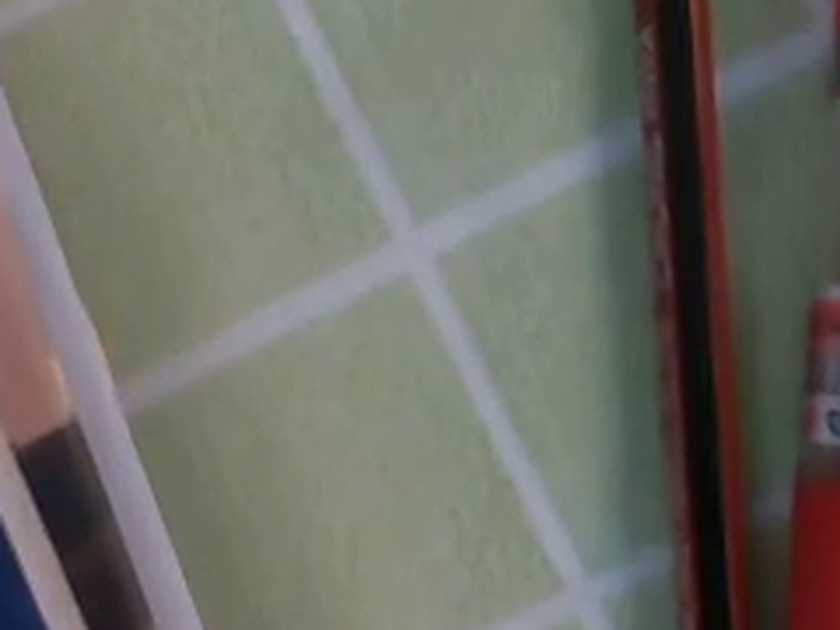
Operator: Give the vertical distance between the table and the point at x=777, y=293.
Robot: Approximately 0.000 metres
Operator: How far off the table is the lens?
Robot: Approximately 0.222 metres
